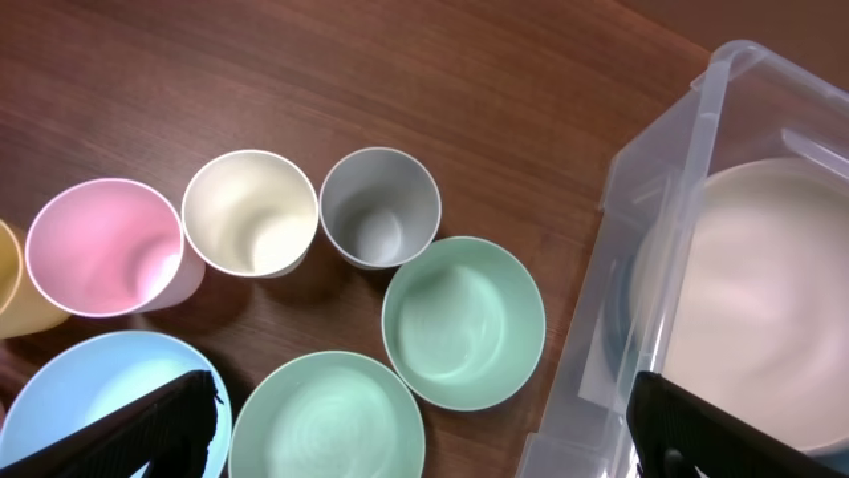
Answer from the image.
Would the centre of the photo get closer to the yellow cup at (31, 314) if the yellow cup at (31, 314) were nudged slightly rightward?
Yes.
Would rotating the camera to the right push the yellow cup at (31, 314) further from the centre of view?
Yes.
